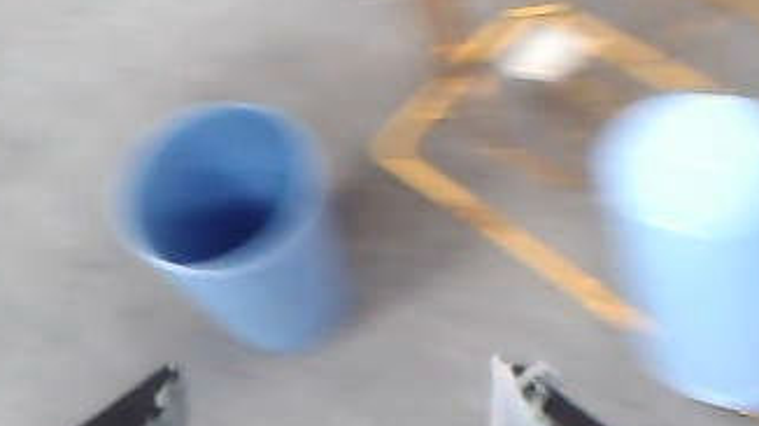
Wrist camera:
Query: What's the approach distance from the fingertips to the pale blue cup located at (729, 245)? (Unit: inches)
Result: 7.4
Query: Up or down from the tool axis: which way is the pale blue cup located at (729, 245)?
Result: down
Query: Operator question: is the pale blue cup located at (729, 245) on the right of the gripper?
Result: Yes.
